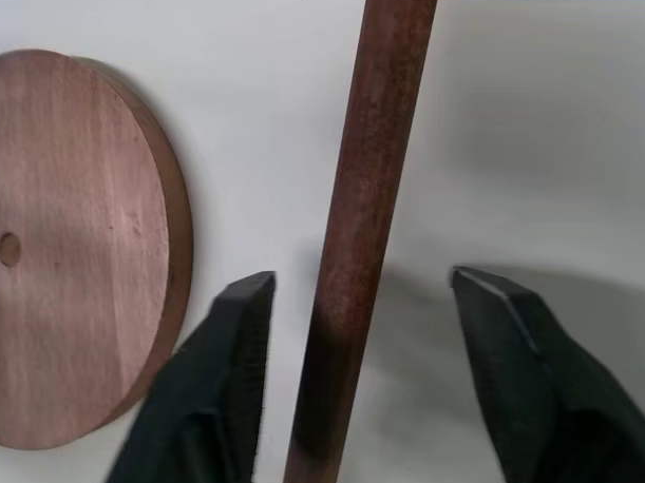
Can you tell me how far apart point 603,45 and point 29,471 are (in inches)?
9.72

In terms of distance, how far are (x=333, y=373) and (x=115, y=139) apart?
109 millimetres

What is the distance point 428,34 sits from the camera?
0.265ft

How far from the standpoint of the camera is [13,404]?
159mm

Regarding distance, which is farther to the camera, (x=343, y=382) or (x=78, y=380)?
(x=78, y=380)

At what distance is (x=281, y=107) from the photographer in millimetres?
129

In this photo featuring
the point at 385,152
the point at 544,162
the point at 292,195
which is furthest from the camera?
the point at 292,195

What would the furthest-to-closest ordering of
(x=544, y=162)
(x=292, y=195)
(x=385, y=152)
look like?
(x=292, y=195) > (x=544, y=162) > (x=385, y=152)

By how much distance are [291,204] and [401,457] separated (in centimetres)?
7.5

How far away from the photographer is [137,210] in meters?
0.137

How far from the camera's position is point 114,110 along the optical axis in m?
0.140

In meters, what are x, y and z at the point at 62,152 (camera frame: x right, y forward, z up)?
(-0.093, 0.148, 0.032)

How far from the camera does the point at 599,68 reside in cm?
9.9

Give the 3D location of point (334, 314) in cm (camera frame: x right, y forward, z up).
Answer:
(0.2, 8.7, -1.5)

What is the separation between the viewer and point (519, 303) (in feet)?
0.243

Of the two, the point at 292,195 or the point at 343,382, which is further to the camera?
the point at 292,195

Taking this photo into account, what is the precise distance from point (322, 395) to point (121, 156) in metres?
0.104

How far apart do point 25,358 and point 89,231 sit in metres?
0.059

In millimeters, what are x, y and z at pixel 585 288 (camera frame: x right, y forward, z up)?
(63, 100, -11)

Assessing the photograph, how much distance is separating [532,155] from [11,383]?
0.197m

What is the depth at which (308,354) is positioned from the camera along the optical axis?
90 mm

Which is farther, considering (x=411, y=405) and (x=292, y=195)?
(x=292, y=195)

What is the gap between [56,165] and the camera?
0.149 metres
